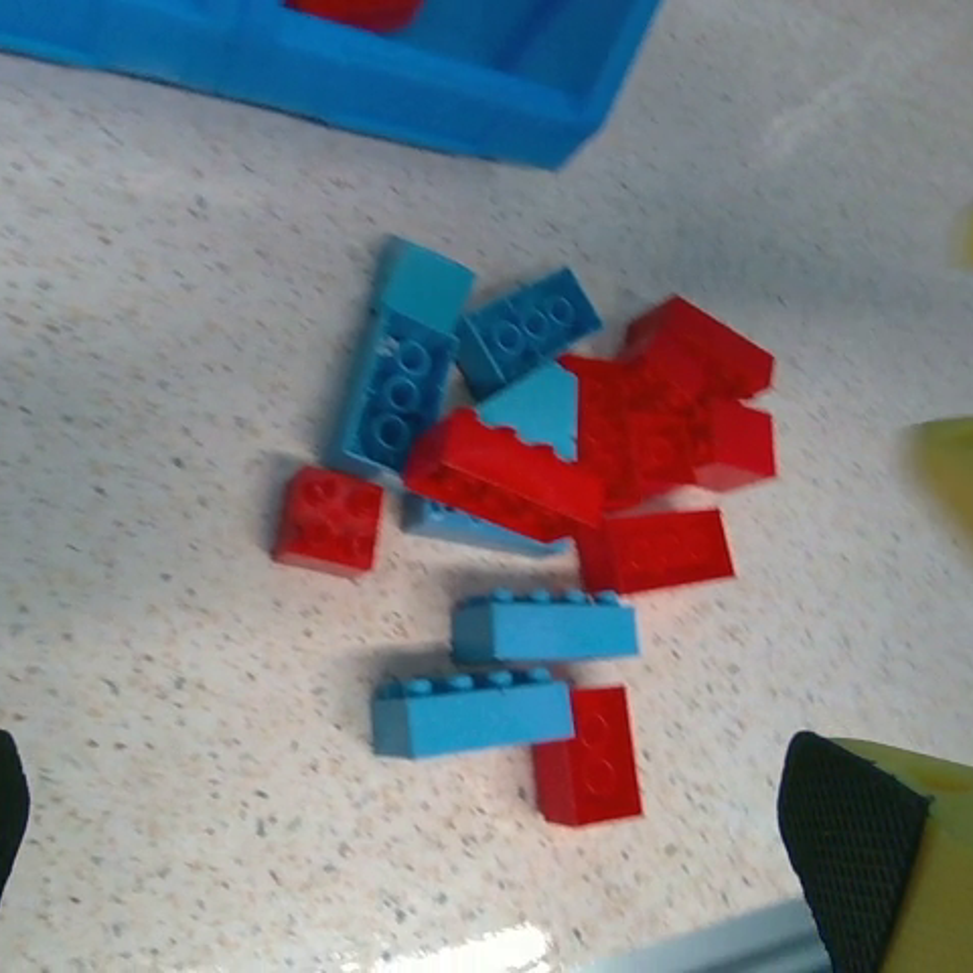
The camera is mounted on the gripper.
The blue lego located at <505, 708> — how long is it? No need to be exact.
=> about 7 cm
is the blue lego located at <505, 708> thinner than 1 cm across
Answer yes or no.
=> no
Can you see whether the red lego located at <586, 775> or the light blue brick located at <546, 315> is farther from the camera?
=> the light blue brick
